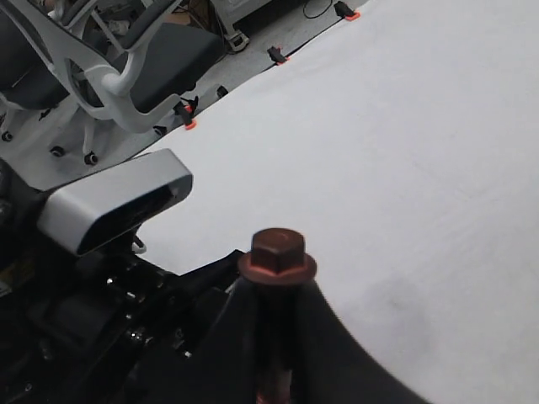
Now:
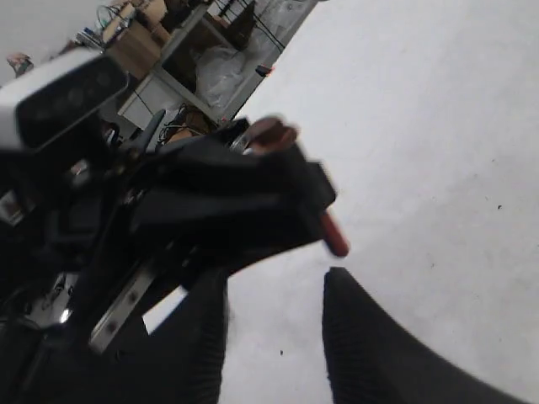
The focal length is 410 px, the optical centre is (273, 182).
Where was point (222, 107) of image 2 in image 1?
[233, 4]
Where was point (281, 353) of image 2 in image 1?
hidden
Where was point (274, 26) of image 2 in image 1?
out of view
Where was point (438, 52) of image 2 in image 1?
out of view
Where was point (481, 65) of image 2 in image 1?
out of view
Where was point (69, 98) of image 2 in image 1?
moved
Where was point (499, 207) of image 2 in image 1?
out of view
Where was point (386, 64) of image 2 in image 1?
[520, 86]
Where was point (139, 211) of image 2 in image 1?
moved
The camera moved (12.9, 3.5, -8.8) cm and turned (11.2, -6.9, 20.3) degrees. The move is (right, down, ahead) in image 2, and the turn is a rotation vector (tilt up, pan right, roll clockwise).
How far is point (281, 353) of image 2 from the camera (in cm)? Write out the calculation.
Match in image 1: hidden, so can't triangulate
Depth ≈ 35.2 cm
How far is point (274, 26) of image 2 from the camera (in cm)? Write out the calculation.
Match in image 1: out of view, so can't triangulate
Depth ≈ 247.2 cm
